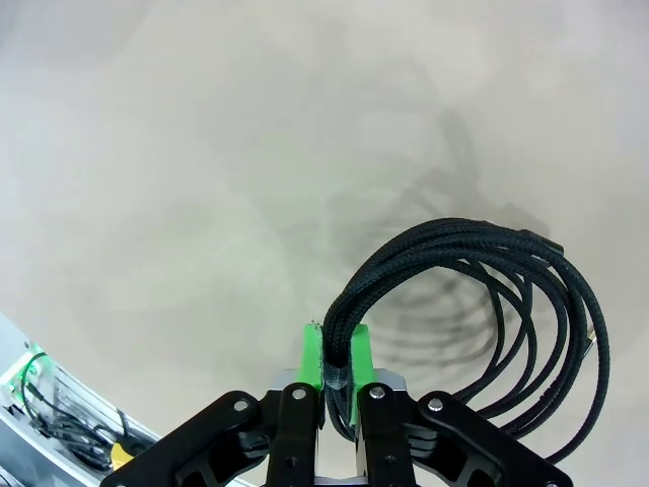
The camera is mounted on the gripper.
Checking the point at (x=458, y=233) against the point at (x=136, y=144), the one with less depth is the point at (x=458, y=233).
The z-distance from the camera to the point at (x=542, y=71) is 15.8 centimetres.
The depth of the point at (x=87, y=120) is 18.7 centimetres.
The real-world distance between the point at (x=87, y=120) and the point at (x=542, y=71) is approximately 27.0 centimetres.
